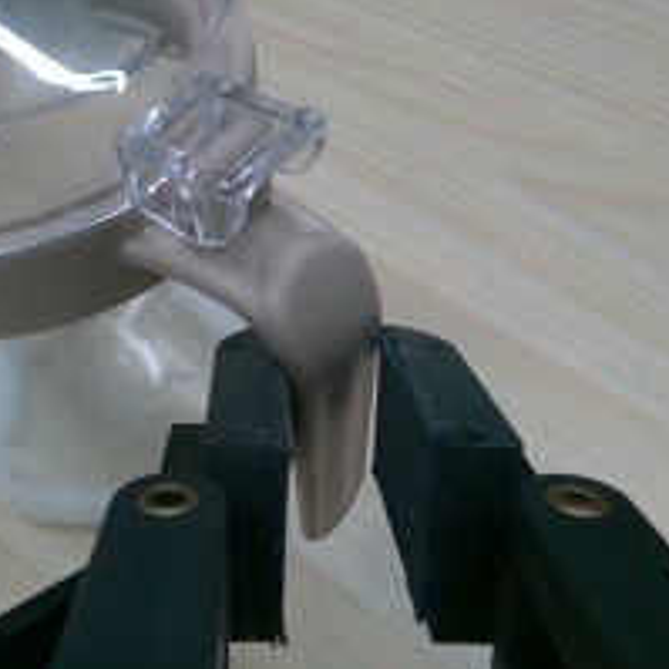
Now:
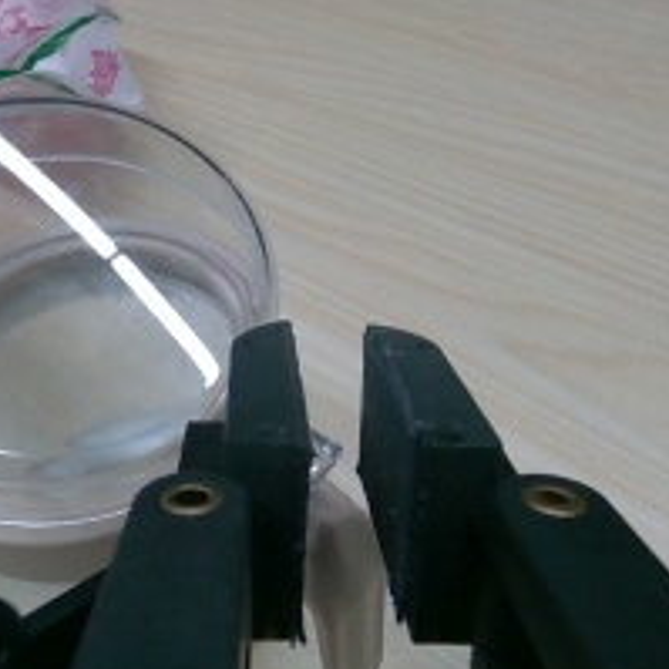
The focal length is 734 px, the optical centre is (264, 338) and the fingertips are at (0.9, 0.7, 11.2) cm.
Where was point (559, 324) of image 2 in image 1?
[581, 162]
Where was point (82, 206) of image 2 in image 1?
out of view
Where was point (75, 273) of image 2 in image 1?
out of view
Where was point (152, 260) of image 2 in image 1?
out of view
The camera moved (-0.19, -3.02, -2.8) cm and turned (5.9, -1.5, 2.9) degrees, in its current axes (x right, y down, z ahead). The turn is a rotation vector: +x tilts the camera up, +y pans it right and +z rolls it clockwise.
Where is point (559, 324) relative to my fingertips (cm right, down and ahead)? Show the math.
Same point in image 1: (581, 162)
Lens distortion: small
With the camera's turn undone = (581, 162) rotated by (-5.9, 1.5, -2.9) degrees = (590, 223)
Shift in y = 223 - 324 = -101 px
Pixels from centre = 223 - 338 = -115 px
Depth = (focal length × move down - pixels from centre × move ahead) / shift = (734 × (-3.02) - (-115) × (-2.8)) / (-101) = (-2216.68 - 322) / (-101) = -2538.68 / (-101) = 25.1 cm
Right of the camera = (x - centre x) × depth / focal length = (559 - 264) × 25.1 / 734 = 10.1 cm
Down from the camera = (y - centre y) × depth / focal length = (324 - 338) × 25.1 / 734 = -0.5 cm
From the fingertips = (right, down, depth) - fingertips = (10.1, -0.5, 25.1) - (0.9, 0.7, 11.2) = (9.2, -1.2, 13.9) cm
Between the fingers? no
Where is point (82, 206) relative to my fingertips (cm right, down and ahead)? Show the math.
Same point in image 1: out of view, so can't triangulate
Depth ≈ 13.9 cm
Right of the camera = (x - centre x) × depth / focal length = (82 - 264) × 13.9 / 734 = -3.4 cm
Down from the camera = (y - centre y) × depth / focal length = (206 - 338) × 13.9 / 734 = -2.5 cm
From the fingertips = (right, down, depth) - fingertips = (-3.4, -2.5, 13.9) - (0.9, 0.7, 11.2) = (-4.3, -3.2, 2.7) cm
Between the fingers? no
